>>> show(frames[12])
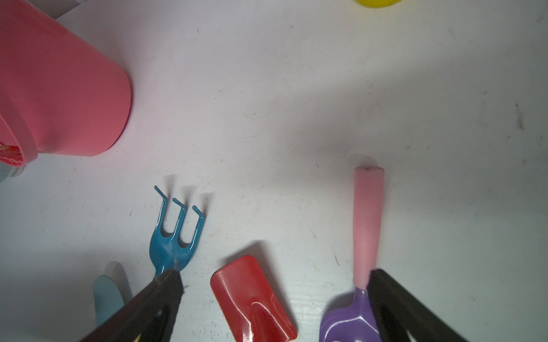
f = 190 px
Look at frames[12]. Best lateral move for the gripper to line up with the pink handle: right.
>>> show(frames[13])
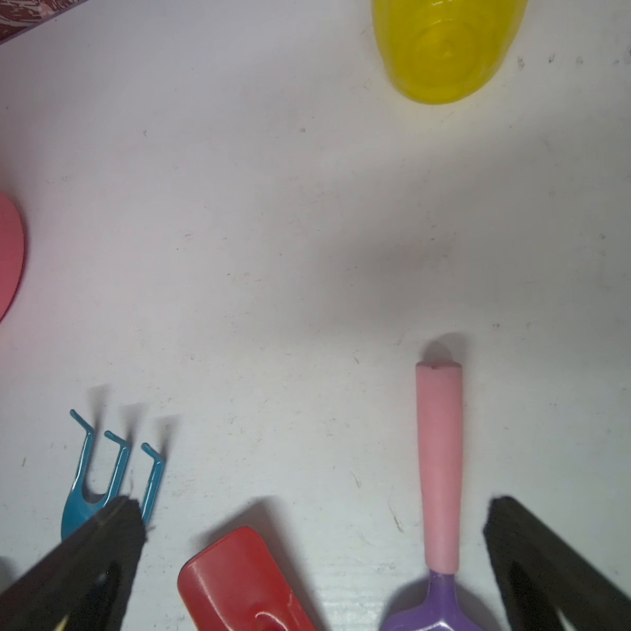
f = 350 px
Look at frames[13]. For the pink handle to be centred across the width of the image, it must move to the left.
